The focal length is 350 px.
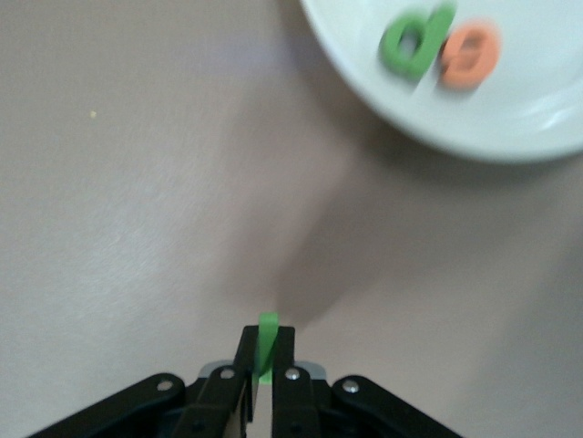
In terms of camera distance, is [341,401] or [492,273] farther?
[492,273]

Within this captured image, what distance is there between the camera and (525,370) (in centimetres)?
19.9

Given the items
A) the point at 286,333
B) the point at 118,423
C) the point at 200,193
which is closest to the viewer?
the point at 118,423

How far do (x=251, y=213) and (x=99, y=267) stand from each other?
0.083m

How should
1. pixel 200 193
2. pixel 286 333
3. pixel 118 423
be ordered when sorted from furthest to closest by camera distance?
pixel 200 193
pixel 286 333
pixel 118 423

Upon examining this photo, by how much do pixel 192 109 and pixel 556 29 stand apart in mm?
174

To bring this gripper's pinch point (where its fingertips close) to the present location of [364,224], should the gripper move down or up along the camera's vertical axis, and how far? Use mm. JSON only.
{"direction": "up", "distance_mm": 58}

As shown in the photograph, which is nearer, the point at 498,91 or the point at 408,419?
the point at 408,419

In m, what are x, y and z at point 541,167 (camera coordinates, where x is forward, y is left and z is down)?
(0.178, -0.127, -0.027)

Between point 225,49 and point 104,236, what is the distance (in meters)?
0.109

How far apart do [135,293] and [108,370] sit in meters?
0.047

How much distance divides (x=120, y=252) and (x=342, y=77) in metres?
0.140

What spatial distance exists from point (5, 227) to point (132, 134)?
0.260 feet

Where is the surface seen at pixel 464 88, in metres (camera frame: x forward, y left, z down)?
(0.164, -0.080, -0.062)

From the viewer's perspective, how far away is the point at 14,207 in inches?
6.75

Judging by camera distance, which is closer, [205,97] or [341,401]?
[341,401]

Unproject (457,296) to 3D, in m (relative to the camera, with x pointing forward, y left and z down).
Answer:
(0.189, -0.089, 0.041)

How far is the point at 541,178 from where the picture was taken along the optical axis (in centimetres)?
17.9

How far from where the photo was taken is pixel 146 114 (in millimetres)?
167

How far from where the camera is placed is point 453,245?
184 mm

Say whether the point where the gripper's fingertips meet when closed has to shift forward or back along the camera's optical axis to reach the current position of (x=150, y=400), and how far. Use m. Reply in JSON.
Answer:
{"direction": "back", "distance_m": 0.061}

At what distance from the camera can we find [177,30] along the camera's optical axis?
16.1cm

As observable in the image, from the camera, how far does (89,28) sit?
0.522 feet

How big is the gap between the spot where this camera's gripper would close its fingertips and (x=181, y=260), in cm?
6.3

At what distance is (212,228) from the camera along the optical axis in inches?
6.99

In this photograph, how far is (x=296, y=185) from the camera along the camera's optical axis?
0.175 metres

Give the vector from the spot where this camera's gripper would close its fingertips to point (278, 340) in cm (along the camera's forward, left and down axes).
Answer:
(-2.0, -0.5, -1.1)
